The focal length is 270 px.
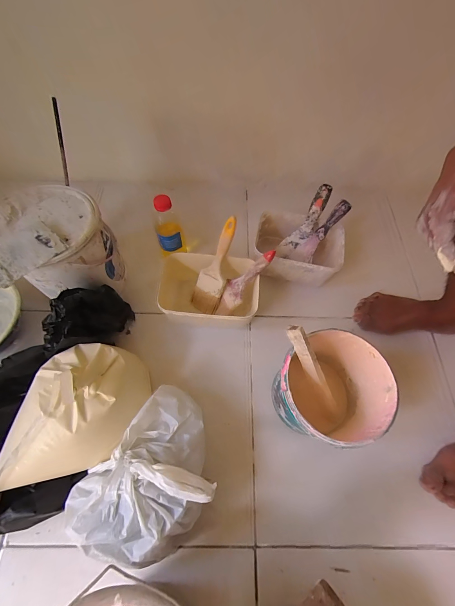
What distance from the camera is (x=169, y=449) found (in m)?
0.408

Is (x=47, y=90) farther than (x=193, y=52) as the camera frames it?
Yes

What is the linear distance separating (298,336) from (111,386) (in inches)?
11.95

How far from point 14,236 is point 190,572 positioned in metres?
0.594

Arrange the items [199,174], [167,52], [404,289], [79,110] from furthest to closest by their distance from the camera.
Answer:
[199,174] → [404,289] → [79,110] → [167,52]

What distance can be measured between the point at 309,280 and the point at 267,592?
0.556 m

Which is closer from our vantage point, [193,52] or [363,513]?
[193,52]

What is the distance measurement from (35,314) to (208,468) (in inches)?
19.40

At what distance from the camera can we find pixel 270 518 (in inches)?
18.00

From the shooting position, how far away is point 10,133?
595mm

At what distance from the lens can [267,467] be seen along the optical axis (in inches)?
19.28

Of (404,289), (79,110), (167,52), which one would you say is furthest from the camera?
(404,289)

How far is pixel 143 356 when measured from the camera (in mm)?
558

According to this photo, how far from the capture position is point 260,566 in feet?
1.404

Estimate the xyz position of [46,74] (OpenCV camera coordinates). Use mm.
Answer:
(-282, -355, 423)

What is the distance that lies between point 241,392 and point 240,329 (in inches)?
5.16

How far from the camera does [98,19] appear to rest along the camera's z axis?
29.2cm

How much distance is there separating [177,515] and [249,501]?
167 millimetres

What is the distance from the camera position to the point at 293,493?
1.566 ft

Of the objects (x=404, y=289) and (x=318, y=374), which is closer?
(x=318, y=374)

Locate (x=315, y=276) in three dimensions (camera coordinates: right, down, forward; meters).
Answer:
(0.199, -0.059, 0.612)

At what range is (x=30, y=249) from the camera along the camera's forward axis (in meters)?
0.418

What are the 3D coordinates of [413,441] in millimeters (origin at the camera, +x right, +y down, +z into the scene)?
(347, 258, 507)
